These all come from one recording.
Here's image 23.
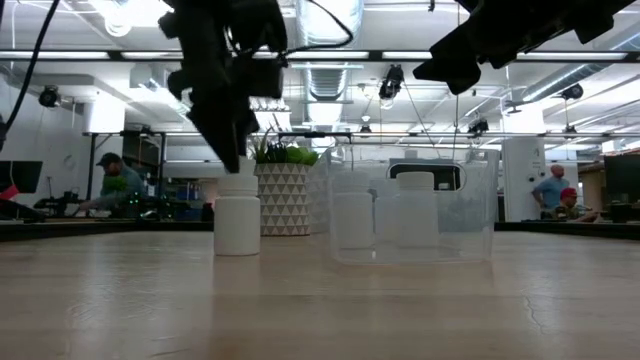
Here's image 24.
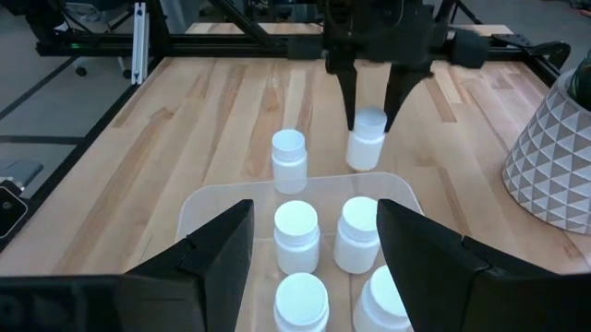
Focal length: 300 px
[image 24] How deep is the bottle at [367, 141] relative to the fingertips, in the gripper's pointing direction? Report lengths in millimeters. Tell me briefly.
The bottle at [367, 141]: 225 millimeters.
